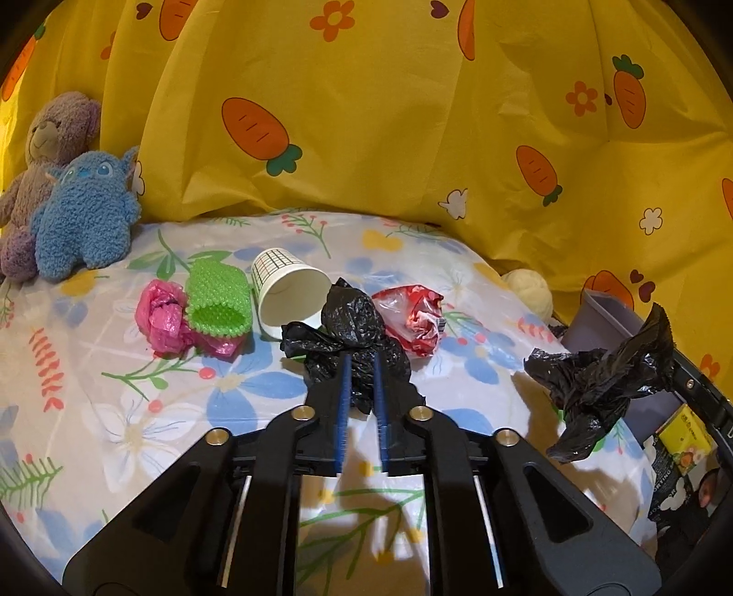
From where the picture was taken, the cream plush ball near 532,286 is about 454 mm away.
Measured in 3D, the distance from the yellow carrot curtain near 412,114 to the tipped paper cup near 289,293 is 297 mm.
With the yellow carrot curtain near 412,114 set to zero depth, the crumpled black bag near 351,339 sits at -159 mm.
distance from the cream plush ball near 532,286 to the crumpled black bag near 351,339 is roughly 434 mm
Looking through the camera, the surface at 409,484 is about 148 mm away.
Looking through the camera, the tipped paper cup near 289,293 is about 223 mm away.
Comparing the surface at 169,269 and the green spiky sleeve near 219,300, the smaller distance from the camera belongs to the green spiky sleeve near 219,300.
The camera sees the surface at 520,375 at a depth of 249 mm.
